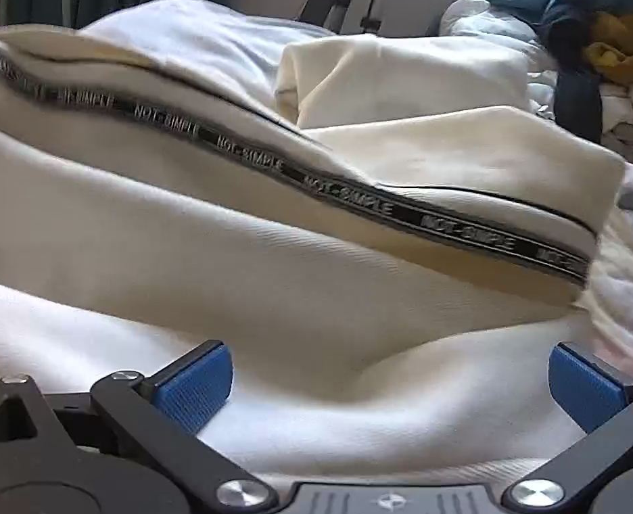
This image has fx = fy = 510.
Pixel column 374, row 454 lies at roughly 141 millimetres from the camera.
Pixel column 86, row 230 sits 195 millimetres from the camera.
Going straight from pixel column 86, row 230 to pixel column 339, row 223 covers 108 millimetres.
As far as I can tell, pixel column 480, row 401 is 159 millimetres from the camera.
Between pixel column 579, row 475 and pixel column 222, row 146, the distance is 208 millimetres.
